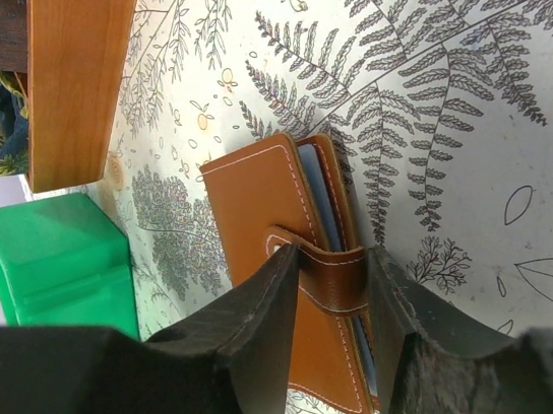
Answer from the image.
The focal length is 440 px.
- which nearer point column 121, row 45 vs point column 316, row 334: Point column 316, row 334
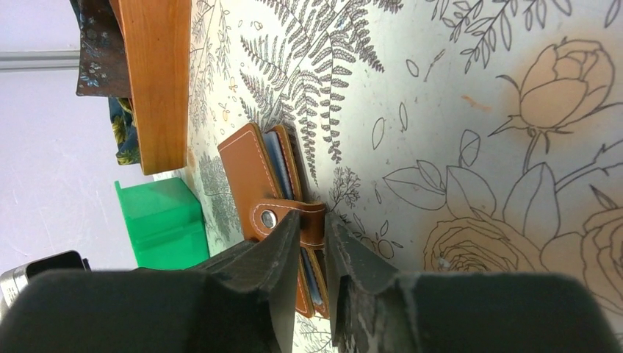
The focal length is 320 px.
- which nearer point column 396, row 226 vs point column 137, row 257: Point column 396, row 226
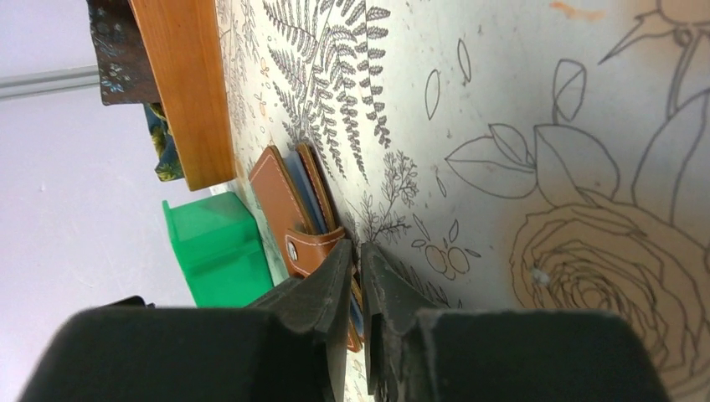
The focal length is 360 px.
- which nearer point column 103, row 279 vs point column 151, row 24: Point column 151, row 24
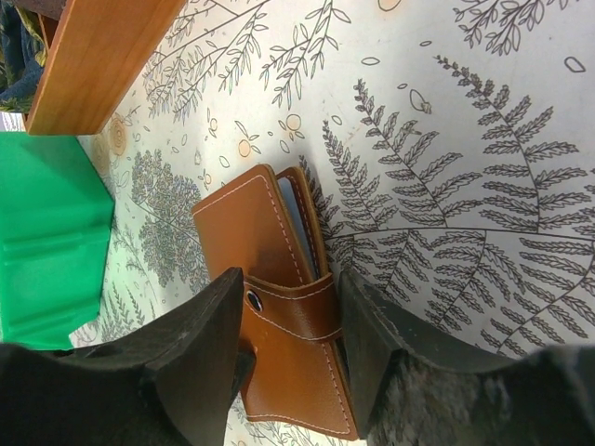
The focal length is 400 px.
- which nearer point column 423, row 277 vs point column 161, row 19: Point column 423, row 277
